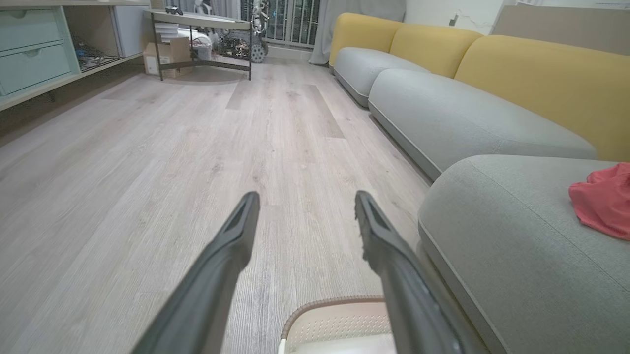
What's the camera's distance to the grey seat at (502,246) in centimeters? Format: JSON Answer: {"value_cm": 45.3}
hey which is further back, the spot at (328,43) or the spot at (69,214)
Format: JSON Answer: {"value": "spot at (328,43)"}
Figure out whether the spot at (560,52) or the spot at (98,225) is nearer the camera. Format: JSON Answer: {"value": "spot at (98,225)"}
